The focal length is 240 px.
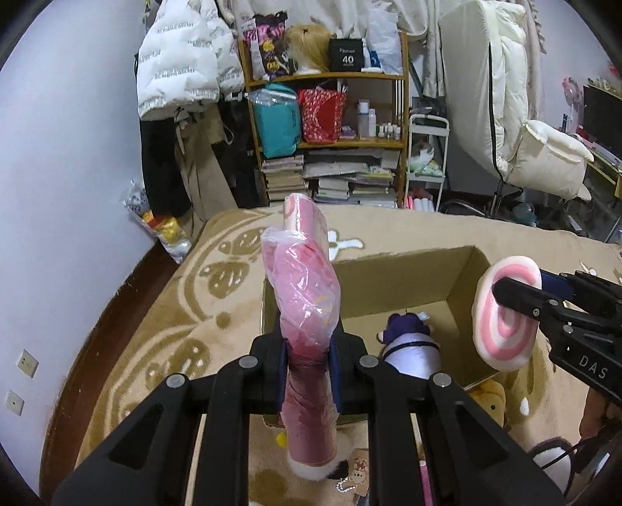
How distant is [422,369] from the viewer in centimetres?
20.1

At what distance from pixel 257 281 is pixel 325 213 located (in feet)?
0.79

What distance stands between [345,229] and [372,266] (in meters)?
0.24

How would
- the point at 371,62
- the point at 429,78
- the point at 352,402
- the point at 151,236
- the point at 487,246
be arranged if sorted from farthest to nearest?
the point at 151,236
the point at 429,78
the point at 371,62
the point at 487,246
the point at 352,402

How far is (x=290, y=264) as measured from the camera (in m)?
0.10

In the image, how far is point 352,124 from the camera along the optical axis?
3.471 ft

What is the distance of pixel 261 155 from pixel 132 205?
640 mm

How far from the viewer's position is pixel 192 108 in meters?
0.72

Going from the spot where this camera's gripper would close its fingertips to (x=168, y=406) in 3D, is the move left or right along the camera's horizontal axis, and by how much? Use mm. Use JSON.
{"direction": "left", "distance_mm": 41}

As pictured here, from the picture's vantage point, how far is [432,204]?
3.716 feet

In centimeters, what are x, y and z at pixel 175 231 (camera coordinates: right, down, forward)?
(-62.6, -10.5, 101.1)

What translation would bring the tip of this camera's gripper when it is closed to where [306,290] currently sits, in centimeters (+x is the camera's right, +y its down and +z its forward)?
(0.0, -2.0, -3.4)

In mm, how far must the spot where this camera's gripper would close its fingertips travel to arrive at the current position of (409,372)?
150

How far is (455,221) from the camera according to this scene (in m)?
0.48

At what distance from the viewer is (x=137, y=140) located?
2.789 ft

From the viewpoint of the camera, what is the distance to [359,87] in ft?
3.22

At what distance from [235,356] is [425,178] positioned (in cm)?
107.1

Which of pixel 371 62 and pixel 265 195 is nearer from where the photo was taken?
pixel 371 62

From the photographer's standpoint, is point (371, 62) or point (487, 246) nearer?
point (487, 246)

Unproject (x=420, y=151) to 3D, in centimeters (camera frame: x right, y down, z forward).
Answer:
(54.3, -49.2, 99.4)

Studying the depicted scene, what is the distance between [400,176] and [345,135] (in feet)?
1.11

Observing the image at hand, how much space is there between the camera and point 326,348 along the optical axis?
9.5cm

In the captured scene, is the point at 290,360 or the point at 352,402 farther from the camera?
the point at 290,360

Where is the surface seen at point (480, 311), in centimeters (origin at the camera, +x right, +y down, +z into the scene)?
(12.0, 4.0, 13.2)

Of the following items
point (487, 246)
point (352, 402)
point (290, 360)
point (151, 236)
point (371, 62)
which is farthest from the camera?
point (151, 236)

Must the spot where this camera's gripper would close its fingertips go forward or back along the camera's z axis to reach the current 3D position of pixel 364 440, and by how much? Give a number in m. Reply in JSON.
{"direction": "forward", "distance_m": 0.063}

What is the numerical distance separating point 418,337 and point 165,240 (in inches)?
45.66
